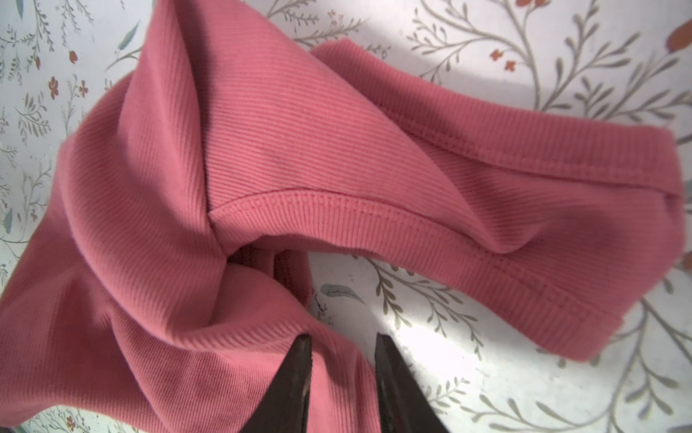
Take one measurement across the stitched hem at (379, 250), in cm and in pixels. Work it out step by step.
Physical span ≈ 13.9 cm
Opposite edges: (226, 204), (620, 324)
Apparent span = √((620 - 226)² + (324 - 204)²) = 412 px
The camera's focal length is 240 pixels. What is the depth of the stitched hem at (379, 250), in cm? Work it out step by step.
Distance = focal length × physical span / apparent span = 240 × 13.9 / 412 = 8.1 cm
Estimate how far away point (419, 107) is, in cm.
9.3
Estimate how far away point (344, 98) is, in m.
0.081
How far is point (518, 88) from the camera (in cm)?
9.4
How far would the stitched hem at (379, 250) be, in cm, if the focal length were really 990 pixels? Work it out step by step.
Distance = focal length × physical span / apparent span = 990 × 13.9 / 412 = 33.4 cm
